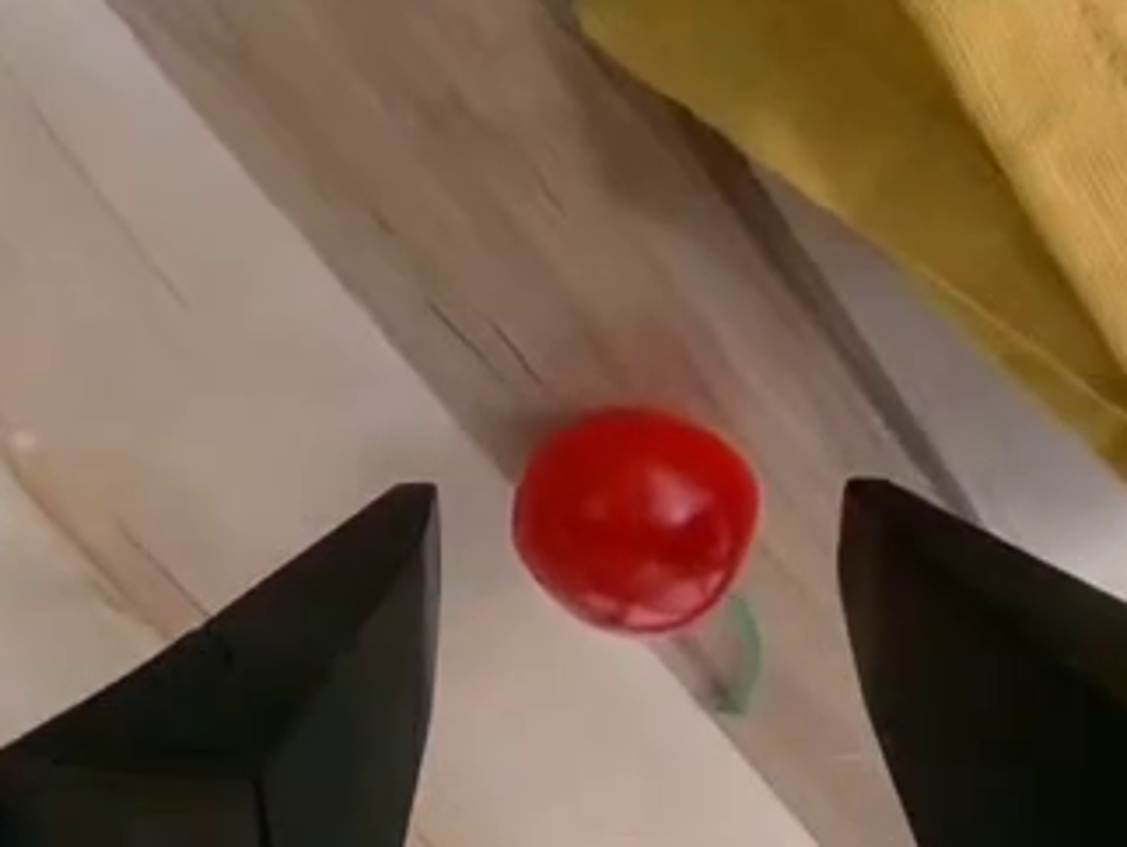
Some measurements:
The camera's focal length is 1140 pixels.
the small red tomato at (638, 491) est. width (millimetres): 24
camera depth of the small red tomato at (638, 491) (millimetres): 116
